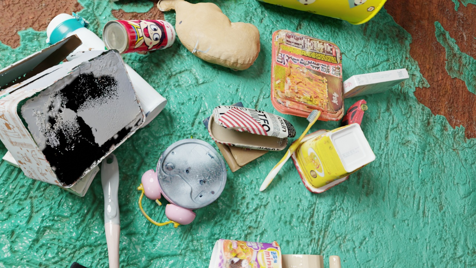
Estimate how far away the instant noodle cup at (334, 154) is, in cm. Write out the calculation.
Edge pixels: (298, 172), (366, 138)
Physical span across the line of sight: about 14.6 cm
Apparent span = sqrt((366 - 298)^2 + (172 - 138)^2) = 76 px
Focal length: about 340 px
Distance from the camera = focal length * physical span / apparent span = 340 * 14.6 / 76 = 65.3 cm
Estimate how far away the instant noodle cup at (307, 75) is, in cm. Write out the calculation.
Edge pixels: (304, 35), (304, 117)
Physical span across the line of sight: about 17.2 cm
Apparent span = 117 - 35 = 82 px
Distance from the camera = focal length * physical span / apparent span = 340 * 17.2 / 82 = 71.3 cm
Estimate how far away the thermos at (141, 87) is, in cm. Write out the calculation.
Edge pixels: (52, 19), (158, 113)
Physical span across the line of sight: about 24.4 cm
Apparent span = sqrt((158 - 52)^2 + (113 - 19)^2) = 142 px
Distance from the camera = focal length * physical span / apparent span = 340 * 24.4 / 142 = 58.4 cm
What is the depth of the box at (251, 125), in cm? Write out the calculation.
Edge pixels: (208, 121), (295, 134)
Physical span across the line of sight: about 16.3 cm
Apparent span = sqrt((295 - 208)^2 + (134 - 121)^2) = 88 px
Distance from the camera = focal length * physical span / apparent span = 340 * 16.3 / 88 = 63.0 cm
